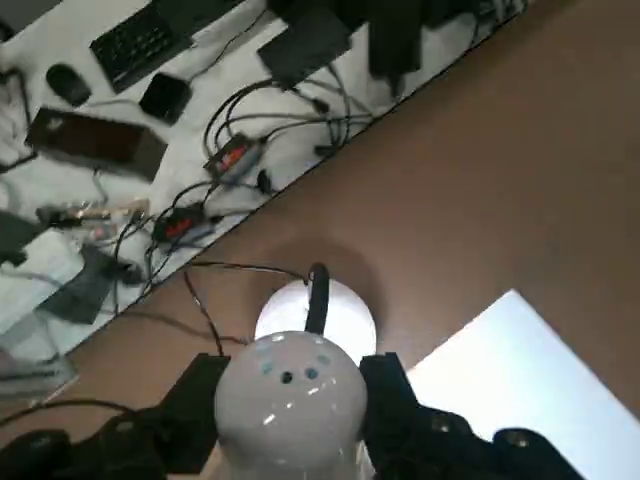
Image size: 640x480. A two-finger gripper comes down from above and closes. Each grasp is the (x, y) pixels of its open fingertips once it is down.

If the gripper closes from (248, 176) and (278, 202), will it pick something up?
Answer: Yes

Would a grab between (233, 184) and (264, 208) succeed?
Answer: No

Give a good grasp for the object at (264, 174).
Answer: [[253, 174], [276, 199]]

